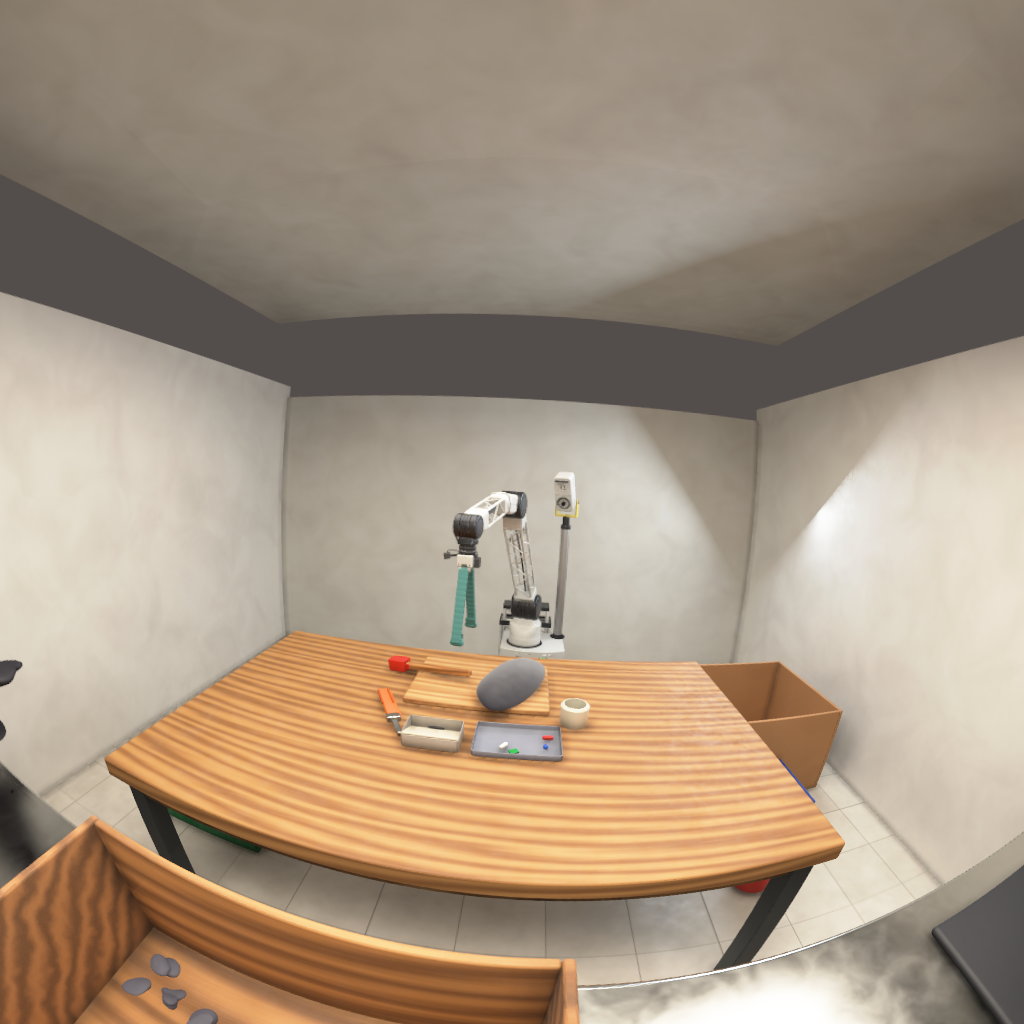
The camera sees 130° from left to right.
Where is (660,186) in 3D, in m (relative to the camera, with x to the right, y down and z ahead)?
(0.634, -1.389, 1.507)

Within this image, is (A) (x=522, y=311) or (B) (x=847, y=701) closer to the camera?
(B) (x=847, y=701)

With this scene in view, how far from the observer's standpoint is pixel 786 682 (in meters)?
2.232

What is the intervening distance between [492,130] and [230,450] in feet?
8.583

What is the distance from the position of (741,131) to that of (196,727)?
265.9 cm

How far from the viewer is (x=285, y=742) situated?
3.509 feet

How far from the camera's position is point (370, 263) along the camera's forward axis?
242.4 centimetres

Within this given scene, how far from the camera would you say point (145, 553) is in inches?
76.72

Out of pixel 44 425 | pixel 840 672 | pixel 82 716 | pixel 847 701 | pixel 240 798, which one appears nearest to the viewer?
pixel 240 798

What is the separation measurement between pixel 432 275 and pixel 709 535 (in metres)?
2.816

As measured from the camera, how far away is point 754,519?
10.919 feet

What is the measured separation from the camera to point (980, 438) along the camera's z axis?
1.107m

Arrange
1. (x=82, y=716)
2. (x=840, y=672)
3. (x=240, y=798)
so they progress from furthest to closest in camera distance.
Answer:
(x=840, y=672) > (x=82, y=716) > (x=240, y=798)

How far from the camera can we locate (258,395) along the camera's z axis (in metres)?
3.017

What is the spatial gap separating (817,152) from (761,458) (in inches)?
100.69

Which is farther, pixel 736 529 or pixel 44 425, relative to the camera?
pixel 736 529

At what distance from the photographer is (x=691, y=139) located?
1.161m

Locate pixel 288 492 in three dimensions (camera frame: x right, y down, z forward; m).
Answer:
(-1.898, -0.166, 3.516)

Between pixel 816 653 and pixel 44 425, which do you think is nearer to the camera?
pixel 44 425

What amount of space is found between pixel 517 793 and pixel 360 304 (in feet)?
11.103

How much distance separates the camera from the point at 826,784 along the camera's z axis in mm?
1703

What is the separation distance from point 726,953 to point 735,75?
8.788 feet

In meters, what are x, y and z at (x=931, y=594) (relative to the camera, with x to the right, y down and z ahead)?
(1.877, 0.369, 1.379)
